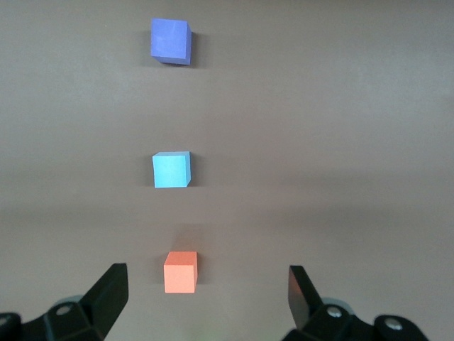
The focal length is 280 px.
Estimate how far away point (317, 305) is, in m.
0.11
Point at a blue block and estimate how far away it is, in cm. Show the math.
Position in the image: (171, 165)
Opposite edges: (171, 152), (172, 187)
Apparent size = √((172 − 171)² + (187 − 152)²) = 35 px
Physical size ≈ 6.4 cm
Depth = focal length × physical size ÷ apparent size = 280 × 6.4 ÷ 35 = 51.2 cm
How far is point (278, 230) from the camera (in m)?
0.60
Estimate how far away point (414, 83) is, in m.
0.54
